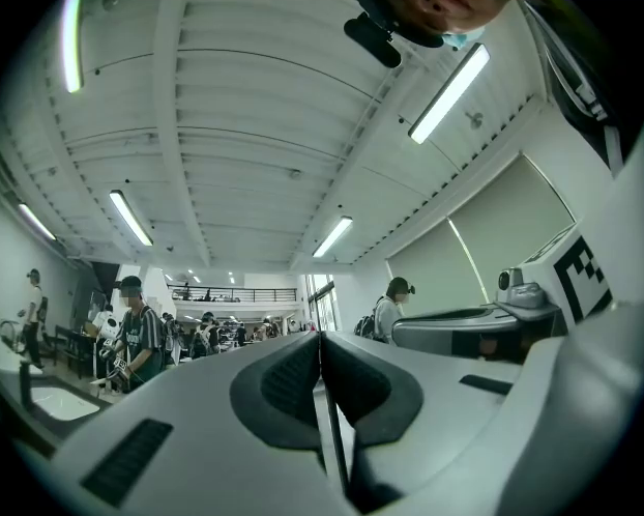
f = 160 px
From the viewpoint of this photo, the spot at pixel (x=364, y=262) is 4671 mm away.
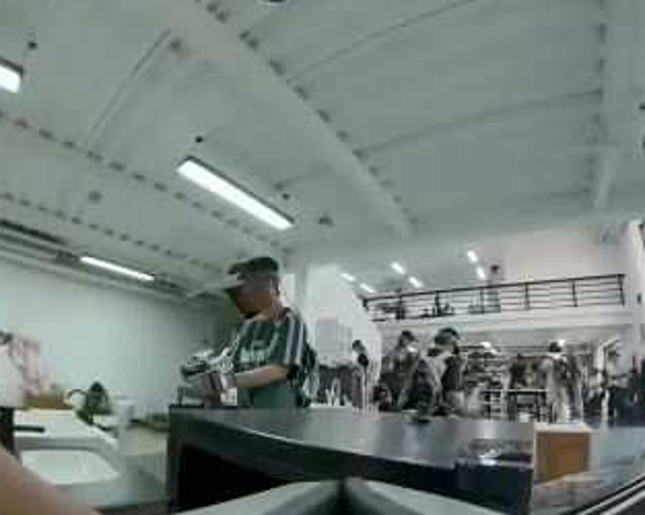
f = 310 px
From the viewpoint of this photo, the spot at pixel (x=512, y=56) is 1730 mm away.
